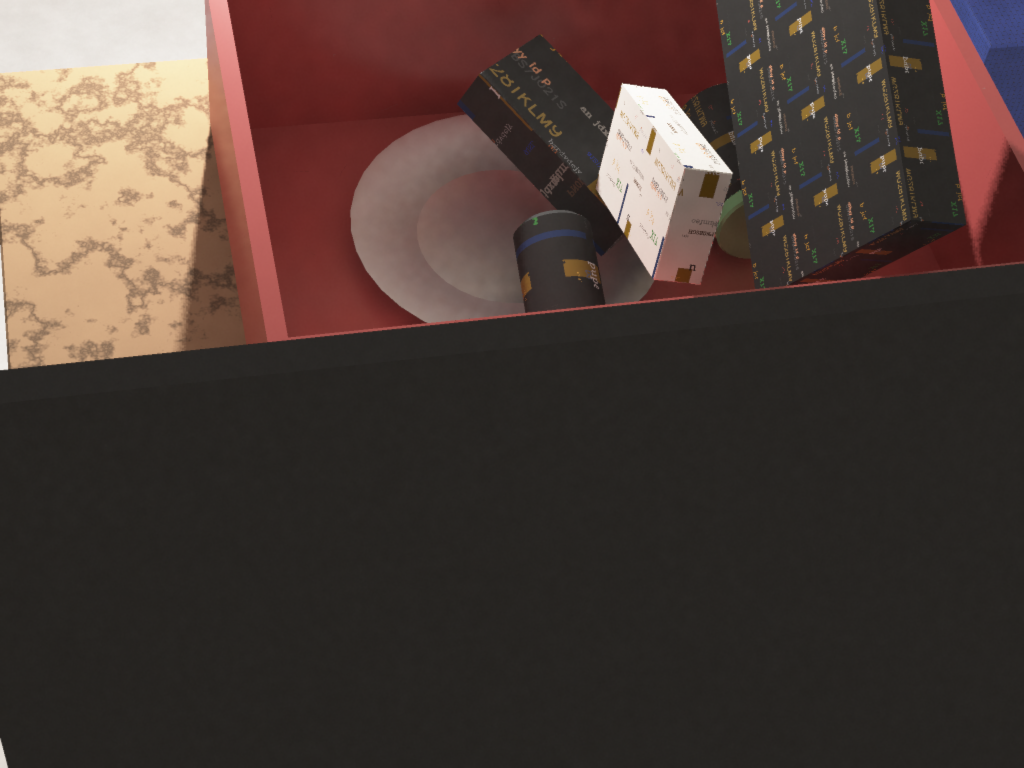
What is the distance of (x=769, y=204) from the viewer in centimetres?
143.3

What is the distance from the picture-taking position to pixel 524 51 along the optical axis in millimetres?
1507

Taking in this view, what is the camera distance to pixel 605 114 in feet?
4.976

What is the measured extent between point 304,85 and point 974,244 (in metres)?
0.572

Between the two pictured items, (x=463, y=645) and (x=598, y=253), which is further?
(x=598, y=253)

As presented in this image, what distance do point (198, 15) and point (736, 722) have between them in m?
1.984

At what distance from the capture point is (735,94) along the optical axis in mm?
1479

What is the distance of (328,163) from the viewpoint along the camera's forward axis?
157.5 centimetres

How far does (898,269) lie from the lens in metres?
1.560

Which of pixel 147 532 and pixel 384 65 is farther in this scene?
pixel 384 65

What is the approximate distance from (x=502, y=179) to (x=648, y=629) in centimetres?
53.0

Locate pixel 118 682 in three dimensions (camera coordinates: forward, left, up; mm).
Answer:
(1086, 231, -175)

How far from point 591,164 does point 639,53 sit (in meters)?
0.187

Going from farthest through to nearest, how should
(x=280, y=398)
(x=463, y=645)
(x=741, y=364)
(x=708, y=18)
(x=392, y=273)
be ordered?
(x=708, y=18)
(x=392, y=273)
(x=463, y=645)
(x=741, y=364)
(x=280, y=398)

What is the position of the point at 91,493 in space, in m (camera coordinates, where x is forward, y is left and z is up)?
(0.935, 0.213, -0.055)

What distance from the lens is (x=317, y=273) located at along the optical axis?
1.497 m

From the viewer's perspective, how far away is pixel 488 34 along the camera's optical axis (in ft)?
5.133
